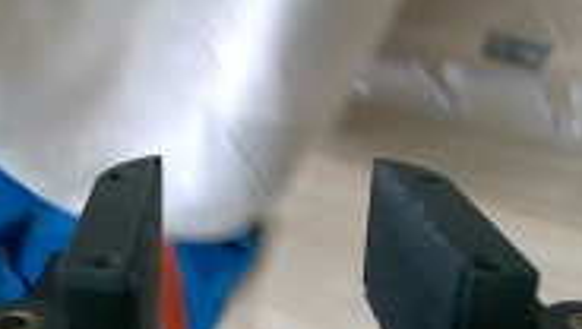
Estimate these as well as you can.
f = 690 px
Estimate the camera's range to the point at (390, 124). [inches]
approx. 12.1 inches

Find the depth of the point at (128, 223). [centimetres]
approx. 8.1 centimetres

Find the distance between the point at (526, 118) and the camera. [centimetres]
approx. 27.8 centimetres

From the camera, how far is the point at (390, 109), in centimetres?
approx. 30.9 centimetres

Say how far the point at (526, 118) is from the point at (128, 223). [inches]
approx. 8.9 inches

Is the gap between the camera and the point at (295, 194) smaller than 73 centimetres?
yes

